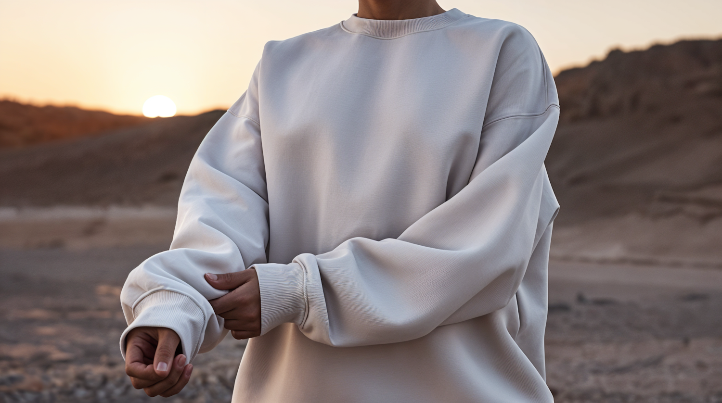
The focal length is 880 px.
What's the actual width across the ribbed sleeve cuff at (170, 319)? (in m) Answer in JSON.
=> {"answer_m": 0.10}
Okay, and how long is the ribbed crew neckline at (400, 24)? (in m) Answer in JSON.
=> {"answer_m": 0.22}
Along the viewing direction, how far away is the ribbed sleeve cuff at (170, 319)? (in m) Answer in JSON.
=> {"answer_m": 1.23}
